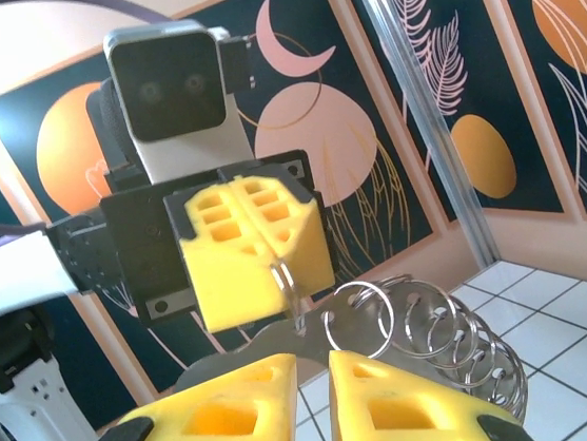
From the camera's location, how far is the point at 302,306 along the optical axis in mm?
130

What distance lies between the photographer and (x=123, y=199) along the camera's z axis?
177 millimetres

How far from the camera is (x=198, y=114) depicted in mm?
181

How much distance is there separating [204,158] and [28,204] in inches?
26.93

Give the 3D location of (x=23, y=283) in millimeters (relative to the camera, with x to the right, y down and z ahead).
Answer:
(-219, 51, 340)

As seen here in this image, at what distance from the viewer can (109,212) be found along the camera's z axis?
0.175m

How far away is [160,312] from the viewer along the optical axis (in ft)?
0.646

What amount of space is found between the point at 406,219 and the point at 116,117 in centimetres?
74.0

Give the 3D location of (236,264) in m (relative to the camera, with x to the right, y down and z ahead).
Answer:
(-0.017, 0.013, 0.129)

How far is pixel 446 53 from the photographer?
0.752 meters

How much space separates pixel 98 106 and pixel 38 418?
0.347 m

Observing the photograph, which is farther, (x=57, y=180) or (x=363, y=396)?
(x=57, y=180)

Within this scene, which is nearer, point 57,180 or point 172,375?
point 57,180

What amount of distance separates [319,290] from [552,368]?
55.6cm

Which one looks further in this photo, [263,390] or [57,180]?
[57,180]

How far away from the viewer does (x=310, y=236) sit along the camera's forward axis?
14.1 cm

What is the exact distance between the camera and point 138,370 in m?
0.796
